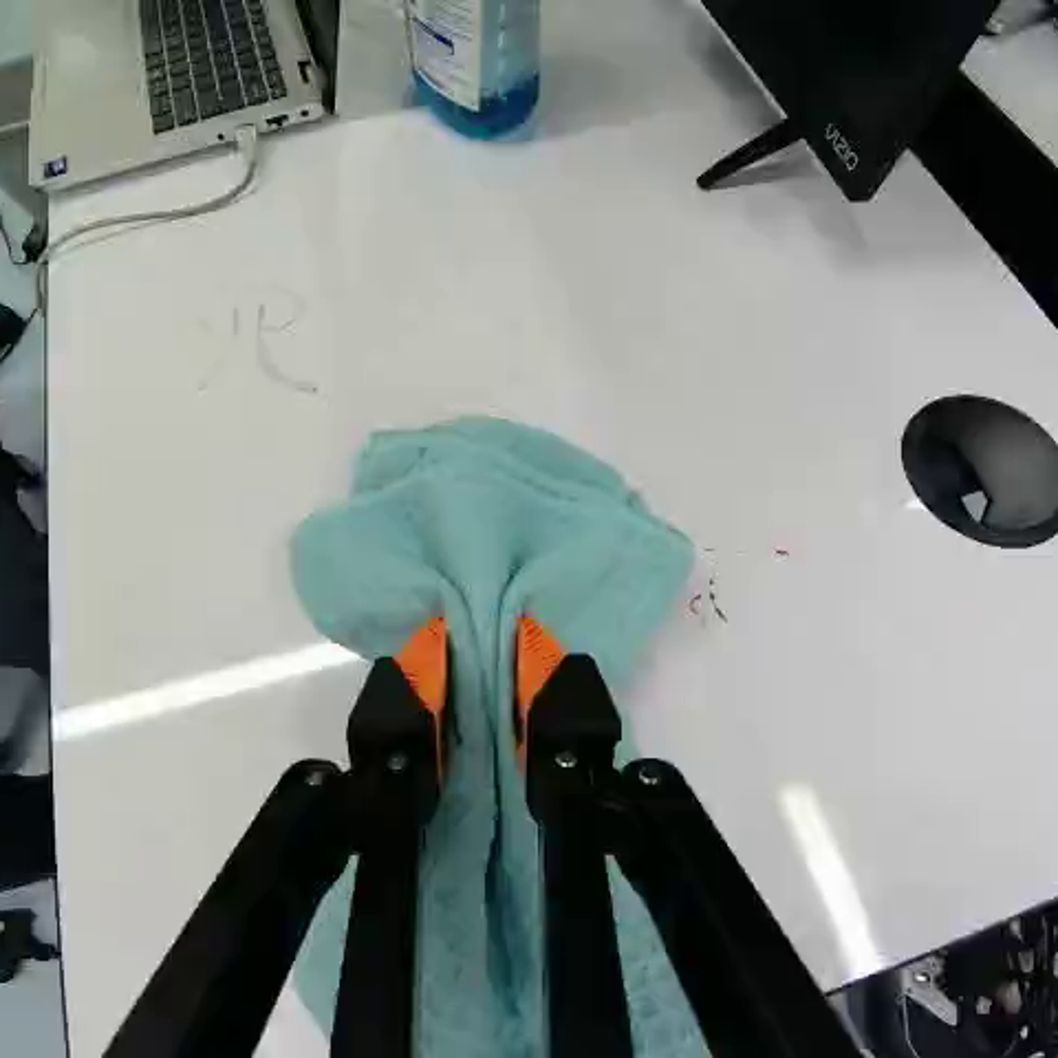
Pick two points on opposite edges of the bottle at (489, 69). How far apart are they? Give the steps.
Real size: about 8.5 cm
Edge pixels: (415, 69), (538, 69)
Apparent size = 538 - 415 = 123 px
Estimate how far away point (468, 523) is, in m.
0.21
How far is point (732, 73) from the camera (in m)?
0.39
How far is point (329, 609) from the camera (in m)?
0.20
